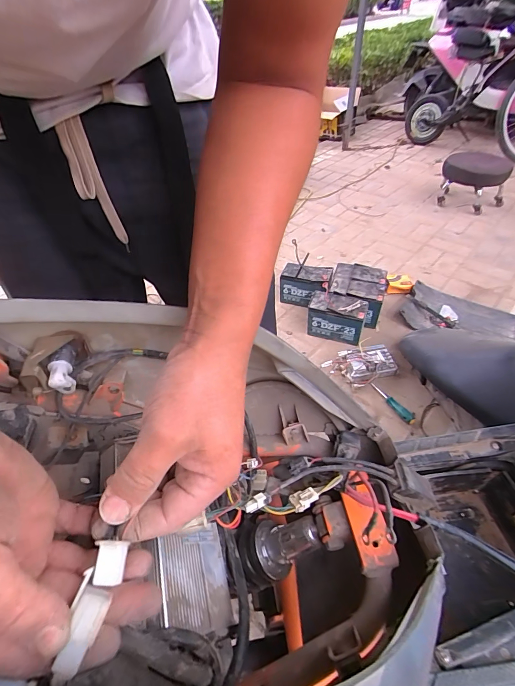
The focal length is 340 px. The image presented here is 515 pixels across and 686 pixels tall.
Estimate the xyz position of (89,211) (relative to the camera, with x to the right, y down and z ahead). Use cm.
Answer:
(-17.9, -14.0, 35.9)

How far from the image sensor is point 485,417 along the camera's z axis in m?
0.730

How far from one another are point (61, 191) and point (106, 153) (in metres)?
0.060

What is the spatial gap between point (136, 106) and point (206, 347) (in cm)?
28.3

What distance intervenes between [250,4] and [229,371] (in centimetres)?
24.7

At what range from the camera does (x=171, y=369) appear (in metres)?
0.191

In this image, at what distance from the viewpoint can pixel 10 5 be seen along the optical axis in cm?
14.9

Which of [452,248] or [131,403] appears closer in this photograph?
[131,403]

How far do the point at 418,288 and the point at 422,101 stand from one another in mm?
1664

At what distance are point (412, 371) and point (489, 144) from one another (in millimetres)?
1381

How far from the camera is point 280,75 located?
0.799 ft

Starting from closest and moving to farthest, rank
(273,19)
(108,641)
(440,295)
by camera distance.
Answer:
(108,641) → (273,19) → (440,295)

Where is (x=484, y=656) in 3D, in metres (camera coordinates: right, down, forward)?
(0.249, 0.343, 0.370)

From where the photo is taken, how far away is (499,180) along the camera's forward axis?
1.487 meters

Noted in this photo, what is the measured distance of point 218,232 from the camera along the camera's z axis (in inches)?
9.09

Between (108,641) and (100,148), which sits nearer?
(108,641)

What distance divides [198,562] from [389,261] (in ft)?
4.432

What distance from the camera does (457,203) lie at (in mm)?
1492

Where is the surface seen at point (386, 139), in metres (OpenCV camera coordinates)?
(0.827, -1.306, 2.169)

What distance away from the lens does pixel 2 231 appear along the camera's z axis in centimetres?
34.5

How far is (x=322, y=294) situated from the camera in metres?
1.107

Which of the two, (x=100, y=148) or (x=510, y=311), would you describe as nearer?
(x=100, y=148)

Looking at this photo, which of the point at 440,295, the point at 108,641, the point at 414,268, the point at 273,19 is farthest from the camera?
the point at 414,268
